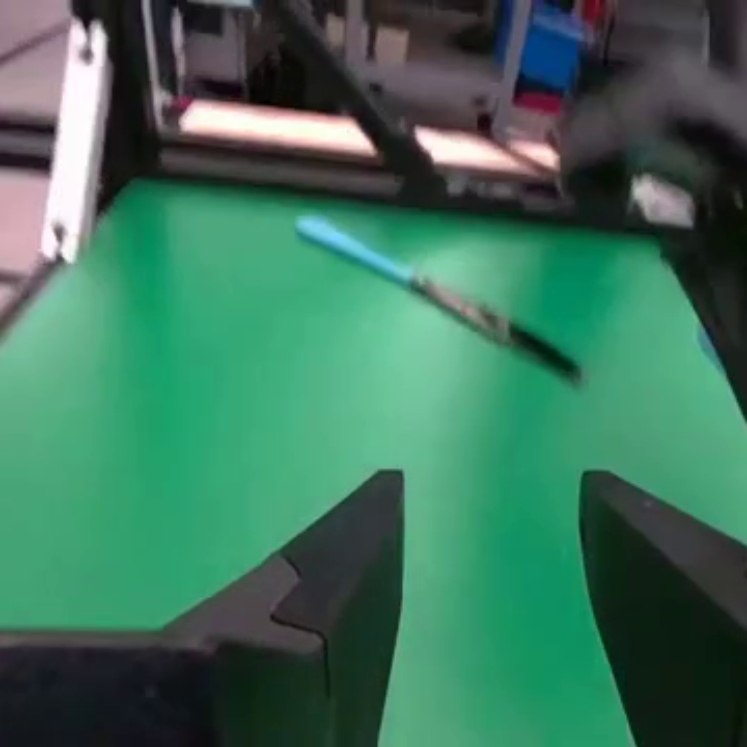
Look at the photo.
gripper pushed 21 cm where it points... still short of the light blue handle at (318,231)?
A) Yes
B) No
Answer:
A)
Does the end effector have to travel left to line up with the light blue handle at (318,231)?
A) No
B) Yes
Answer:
B)
